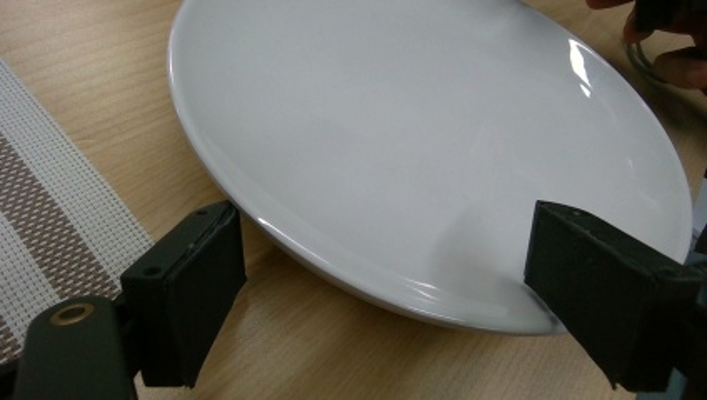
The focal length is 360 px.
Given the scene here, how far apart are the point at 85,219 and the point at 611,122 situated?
22.3 cm

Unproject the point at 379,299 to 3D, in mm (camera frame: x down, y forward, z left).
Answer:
(23, 84, -6)

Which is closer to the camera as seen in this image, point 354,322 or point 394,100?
point 354,322

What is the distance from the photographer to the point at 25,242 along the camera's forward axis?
0.100 meters

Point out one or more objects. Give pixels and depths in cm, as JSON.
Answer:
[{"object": "white plate", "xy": [417, 140], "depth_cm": 14.6}, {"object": "woven placemat", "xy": [52, 219], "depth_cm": 10.6}]

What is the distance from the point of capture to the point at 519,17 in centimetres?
20.6

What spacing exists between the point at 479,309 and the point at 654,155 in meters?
0.139

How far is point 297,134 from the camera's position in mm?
124

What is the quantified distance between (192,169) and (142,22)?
0.293 ft

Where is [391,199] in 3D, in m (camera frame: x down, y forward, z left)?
(0.000, 0.118, -0.012)

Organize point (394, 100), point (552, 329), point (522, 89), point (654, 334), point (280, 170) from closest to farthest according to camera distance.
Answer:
point (654, 334)
point (552, 329)
point (280, 170)
point (394, 100)
point (522, 89)

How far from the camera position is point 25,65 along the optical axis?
0.135 metres

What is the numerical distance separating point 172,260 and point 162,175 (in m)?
0.070

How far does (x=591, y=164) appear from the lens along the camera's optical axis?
0.535ft

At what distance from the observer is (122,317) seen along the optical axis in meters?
0.062

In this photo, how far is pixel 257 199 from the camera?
94 mm

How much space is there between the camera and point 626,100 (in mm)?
182

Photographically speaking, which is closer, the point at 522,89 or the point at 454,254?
the point at 454,254
